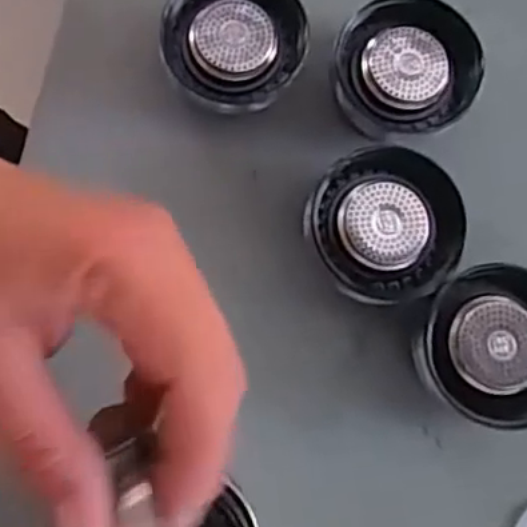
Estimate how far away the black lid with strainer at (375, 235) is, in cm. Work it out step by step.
Edge pixels: (303, 226), (467, 226)
True span: about 7.5 cm
Span in the image = 467 - 303 = 164 px
Focal length: about 790 px
Distance from the camera = focal length * true span / span in the image = 790 * 7.5 / 164 = 36.1 cm
